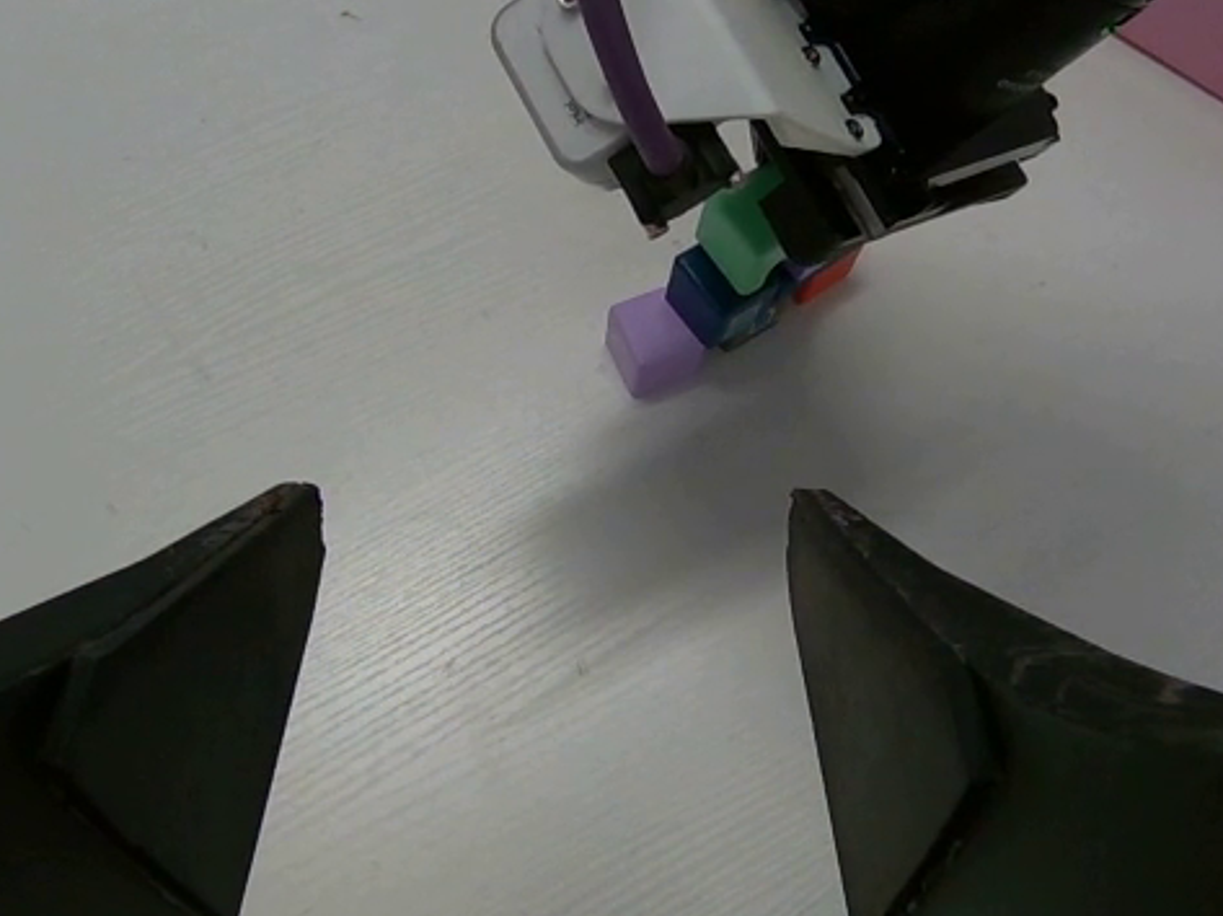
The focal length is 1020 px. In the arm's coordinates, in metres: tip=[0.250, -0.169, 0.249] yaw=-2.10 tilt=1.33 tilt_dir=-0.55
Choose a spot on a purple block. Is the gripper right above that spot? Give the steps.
Purple block: at (652, 348)
Where the gripper would land: (519, 728)
Offset right in the image ≈ 0.046 m
Offset up in the image ≈ 0.138 m
Image right, in the arm's axes = (cos(yaw), sin(yaw)) = (cos(-2.10), sin(-2.10)) = (-0.505, -0.863)
Image up, in the arm's axes = (-sin(yaw), cos(yaw)) = (0.863, -0.505)
Move = offset right × image right + offset up × image up = 0.046 × (-0.505, -0.863) + 0.138 × (0.863, -0.505) = (0.096, -0.109) m
New position = tip + move = (0.250, -0.169) + (0.096, -0.109) = (0.346, -0.278) m
Distance to move = √(0.096² + (-0.109)²) = 0.145 m
Lined up (within 0.02 m)? 0.145 ≥ 0.02, so no
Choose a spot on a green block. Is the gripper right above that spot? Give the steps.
Green block: at (735, 231)
Where the gripper would land: (519, 728)
Offset right in the image ≈ 0.067 m
Offset up in the image ≈ 0.153 m
Image right, in the arm's axes = (cos(yaw), sin(yaw)) = (cos(-2.10), sin(-2.10)) = (-0.505, -0.863)
Image up, in the arm's axes = (-sin(yaw), cos(yaw)) = (0.863, -0.505)
Move = offset right × image right + offset up × image up = 0.067 × (-0.505, -0.863) + 0.153 × (0.863, -0.505) = (0.098, -0.135) m
New position = tip + move = (0.250, -0.169) + (0.098, -0.135) = (0.348, -0.304) m
Distance to move = √(0.098² + (-0.135)²) = 0.167 m
Lined up (within 0.02 m)? 0.167 ≥ 0.02, so no
